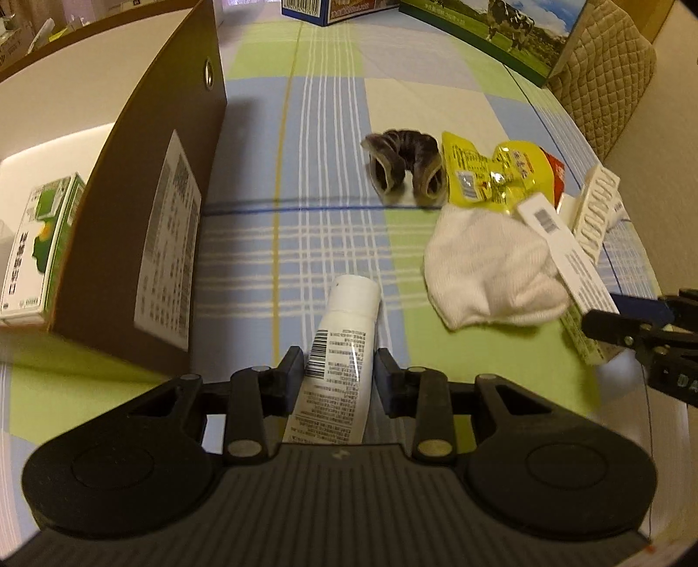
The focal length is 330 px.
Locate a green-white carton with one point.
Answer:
(39, 244)

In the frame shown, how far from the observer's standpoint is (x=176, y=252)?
0.498 feet

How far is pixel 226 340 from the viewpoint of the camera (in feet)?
0.58

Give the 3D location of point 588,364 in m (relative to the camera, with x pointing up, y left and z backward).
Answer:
(-0.062, -0.177, -0.176)

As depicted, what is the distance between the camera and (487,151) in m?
0.27

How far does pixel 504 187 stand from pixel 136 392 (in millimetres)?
298

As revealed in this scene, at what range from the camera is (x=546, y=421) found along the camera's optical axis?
61 mm

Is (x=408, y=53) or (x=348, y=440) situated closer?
(x=348, y=440)

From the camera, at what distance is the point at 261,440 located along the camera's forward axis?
0.208ft

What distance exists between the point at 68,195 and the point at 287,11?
39.8cm

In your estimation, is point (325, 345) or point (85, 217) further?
point (325, 345)

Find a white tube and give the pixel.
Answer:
[344, 331]

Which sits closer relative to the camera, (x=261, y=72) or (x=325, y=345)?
(x=325, y=345)

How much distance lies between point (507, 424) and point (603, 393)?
0.676 feet

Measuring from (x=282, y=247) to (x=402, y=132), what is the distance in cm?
11.8

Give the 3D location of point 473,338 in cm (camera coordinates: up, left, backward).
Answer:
(-3.9, -8.3, -19.0)

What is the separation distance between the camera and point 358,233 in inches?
8.48

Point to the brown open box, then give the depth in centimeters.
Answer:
(144,217), 11.5 centimeters

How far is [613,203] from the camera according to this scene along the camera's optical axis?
190 mm

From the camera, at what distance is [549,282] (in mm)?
152
